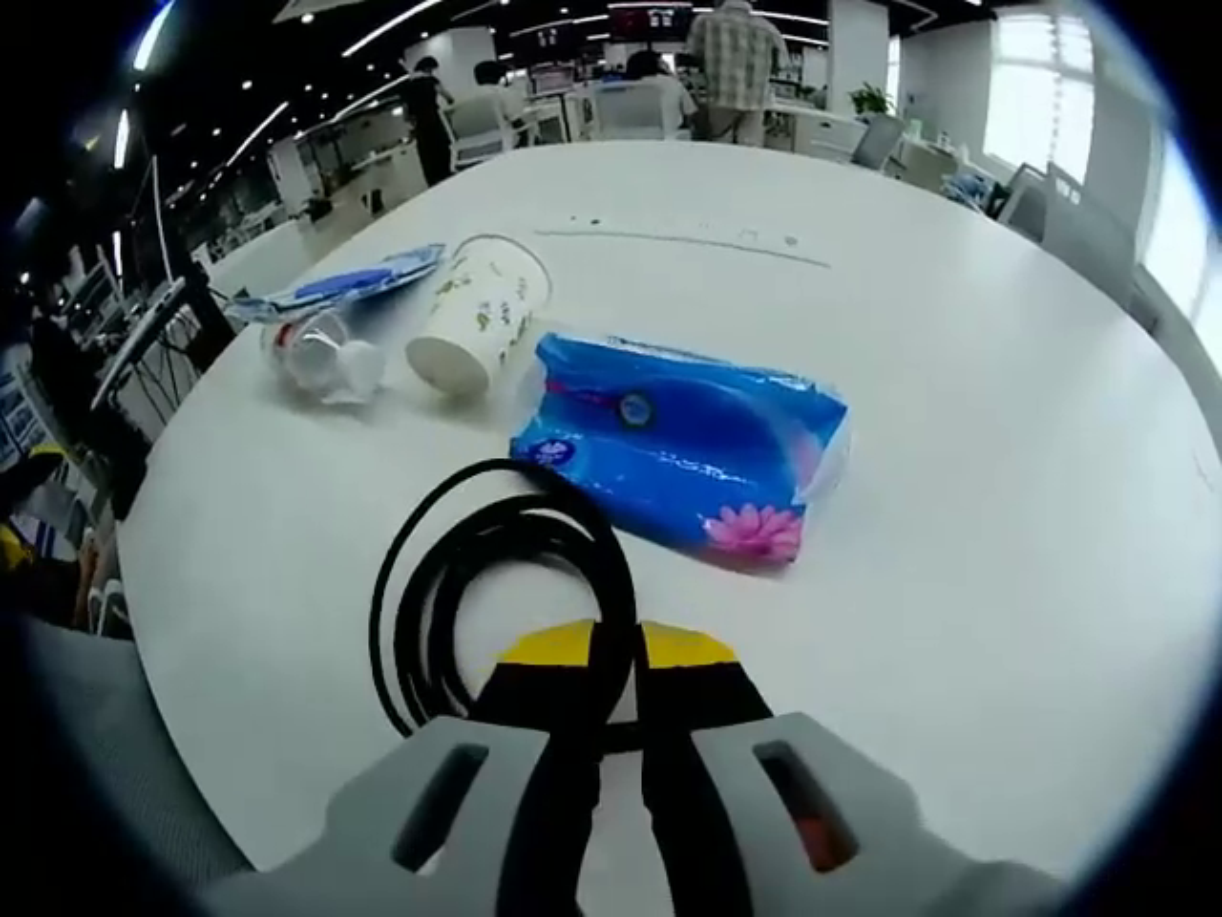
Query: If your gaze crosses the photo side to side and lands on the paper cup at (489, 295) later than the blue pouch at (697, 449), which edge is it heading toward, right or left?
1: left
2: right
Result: 1
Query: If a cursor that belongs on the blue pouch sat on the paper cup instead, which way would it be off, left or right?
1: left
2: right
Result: 1
